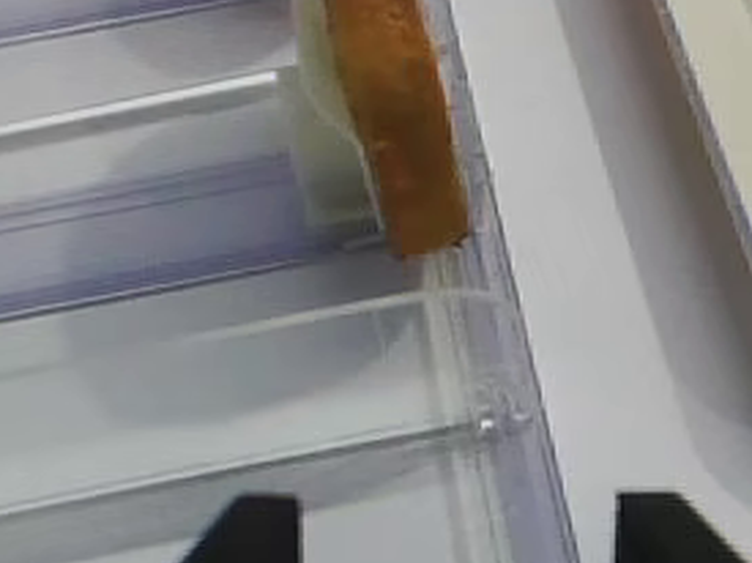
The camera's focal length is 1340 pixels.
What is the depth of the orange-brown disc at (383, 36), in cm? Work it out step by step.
Physical size ≈ 2.0 cm
Edges: (332, 53), (426, 23)
Size in pixels = √((426 − 332)² + (53 − 23)²) = 99 px
Distance from the camera = focal length × physical size / size in pixels = 1340 × 2.0 / 99 = 27.1 cm
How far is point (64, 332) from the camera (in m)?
0.34
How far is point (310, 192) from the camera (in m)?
0.33
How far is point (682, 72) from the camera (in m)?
0.36
